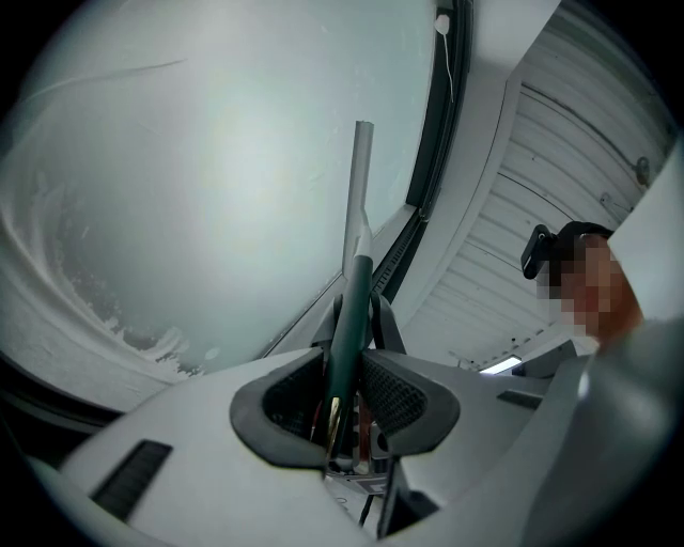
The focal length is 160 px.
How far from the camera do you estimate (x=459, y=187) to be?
0.97m

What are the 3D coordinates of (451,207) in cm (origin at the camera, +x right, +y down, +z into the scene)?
(86.5, -51.3, 109.7)

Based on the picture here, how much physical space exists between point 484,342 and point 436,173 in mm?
2622

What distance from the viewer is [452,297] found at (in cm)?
176.5

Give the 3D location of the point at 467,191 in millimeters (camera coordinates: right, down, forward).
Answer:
(931, -602, 957)

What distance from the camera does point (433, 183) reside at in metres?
0.46

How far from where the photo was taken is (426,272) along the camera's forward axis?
1.60 metres

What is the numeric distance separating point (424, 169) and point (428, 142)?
9.4 cm

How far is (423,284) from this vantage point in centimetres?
172.4

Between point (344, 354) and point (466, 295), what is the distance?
2143mm

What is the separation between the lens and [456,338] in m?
2.09

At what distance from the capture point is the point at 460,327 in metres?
1.95

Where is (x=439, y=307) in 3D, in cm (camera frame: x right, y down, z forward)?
(130.2, 47.8, 196.0)

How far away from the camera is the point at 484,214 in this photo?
1108 millimetres

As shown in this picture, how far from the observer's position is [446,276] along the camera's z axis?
65.65 inches
